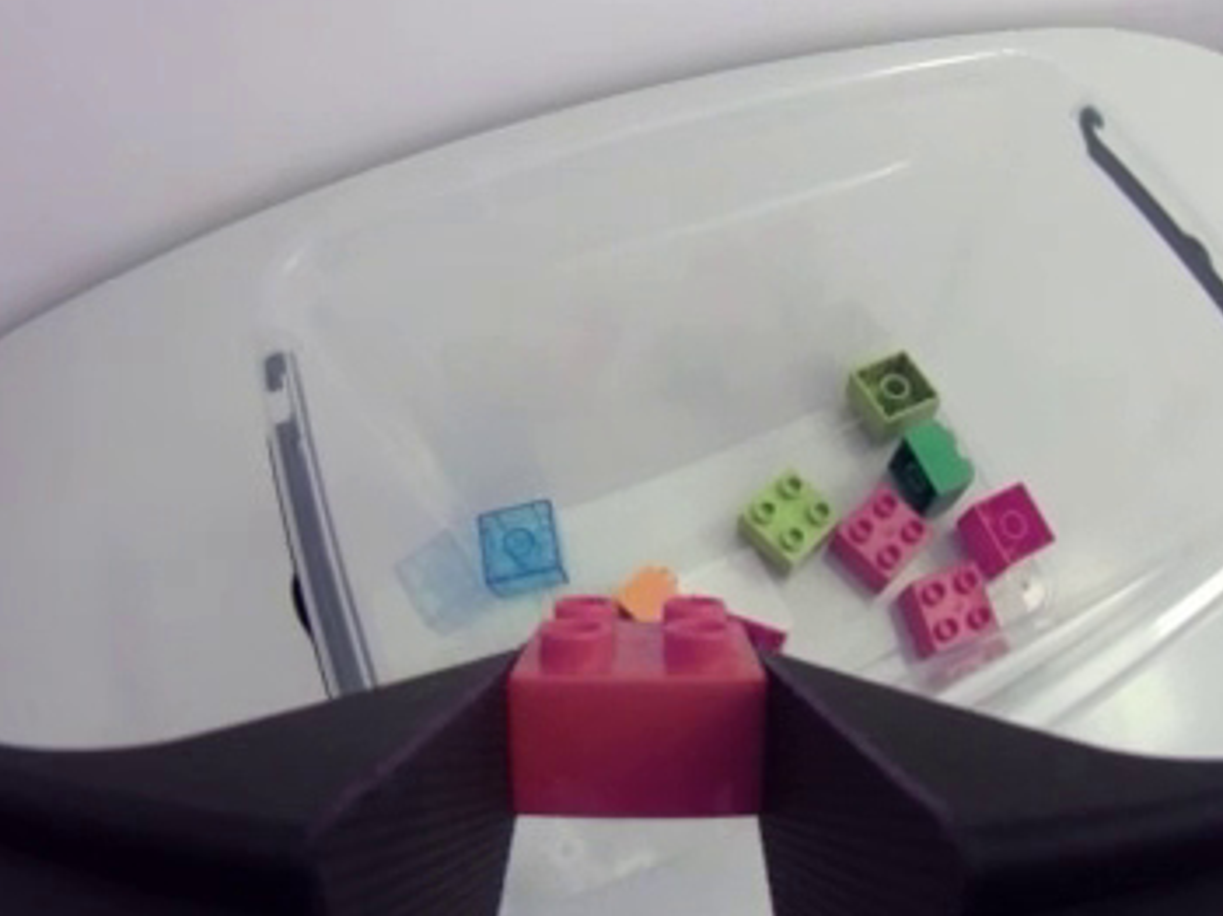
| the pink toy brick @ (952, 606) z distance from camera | 30.3 centimeters |
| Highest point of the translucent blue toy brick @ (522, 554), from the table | 2.6 centimeters |
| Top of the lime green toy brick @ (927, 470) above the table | 3.4 centimeters |
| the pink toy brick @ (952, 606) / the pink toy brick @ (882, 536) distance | 4.2 centimeters |
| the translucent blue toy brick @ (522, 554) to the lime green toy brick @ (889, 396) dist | 17.5 centimeters |
